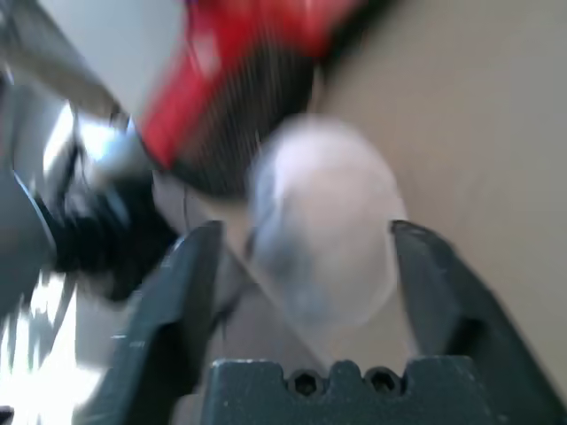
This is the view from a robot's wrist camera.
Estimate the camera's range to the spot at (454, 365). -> Approximately 0.065 meters
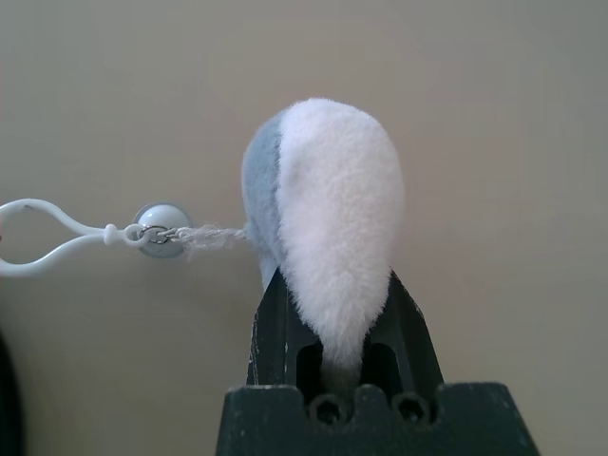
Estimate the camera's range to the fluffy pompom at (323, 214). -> Approximately 0.090 meters
